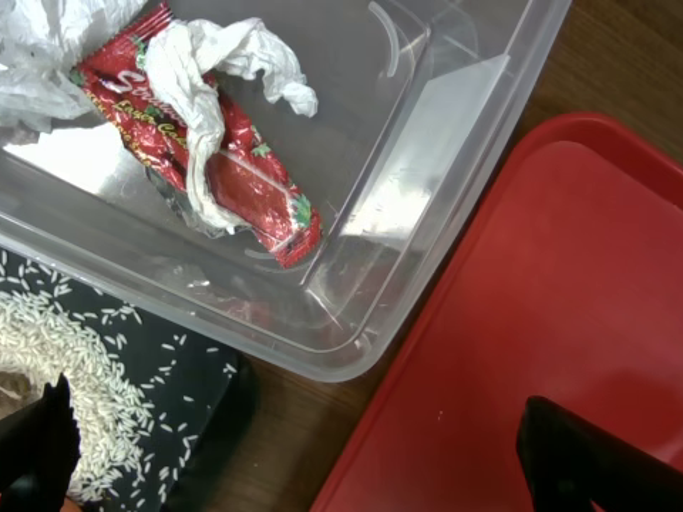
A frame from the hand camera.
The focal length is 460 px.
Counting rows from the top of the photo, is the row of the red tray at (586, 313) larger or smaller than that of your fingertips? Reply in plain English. The row number is smaller for the red tray at (586, 313).
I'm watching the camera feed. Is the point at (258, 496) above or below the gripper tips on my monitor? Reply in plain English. The point at (258, 496) appears below the gripper tips in the image.
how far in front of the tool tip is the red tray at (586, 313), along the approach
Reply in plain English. Looking down the gripper's axis, the fingertips are behind the red tray at (586, 313) by 16.9 centimetres.
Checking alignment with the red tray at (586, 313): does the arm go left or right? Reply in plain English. Relative to the end effector, the red tray at (586, 313) falls on the right.
